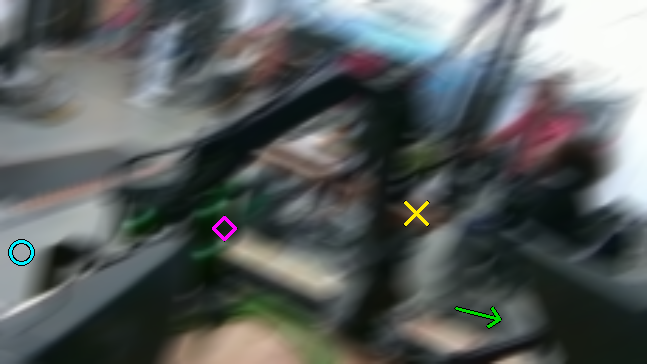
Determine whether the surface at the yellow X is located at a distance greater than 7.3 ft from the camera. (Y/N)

N

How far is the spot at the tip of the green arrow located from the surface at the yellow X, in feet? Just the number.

4.4

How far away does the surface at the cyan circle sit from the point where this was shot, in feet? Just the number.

6.5

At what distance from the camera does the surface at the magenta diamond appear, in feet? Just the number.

1.8

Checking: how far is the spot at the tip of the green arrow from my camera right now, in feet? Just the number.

8.5

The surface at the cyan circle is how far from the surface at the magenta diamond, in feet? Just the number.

6.3

